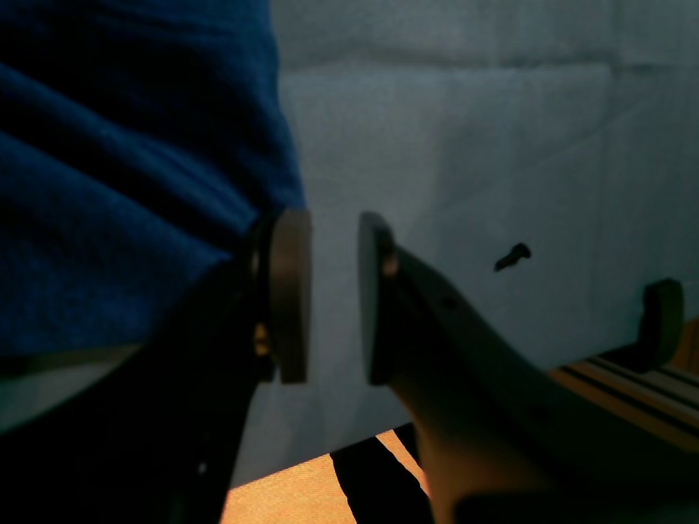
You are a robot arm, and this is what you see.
Hey, which is nearer the camera, the spot at pixel (581, 124) or the spot at pixel (266, 418)? -> Should be the spot at pixel (266, 418).
The spot at pixel (44, 101) — depth in metres? -> Close to 0.111 meters.
please estimate depth for the spot at pixel (468, 146)
Measure in metres. -> 0.180 meters, roughly.
At what distance from the camera does the spot at pixel (81, 234) appear in metres? -> 0.119 meters from the camera.
How much distance lies between the spot at pixel (581, 124) and the spot at pixel (266, 418), point to point in metres? -> About 0.209 meters apart.
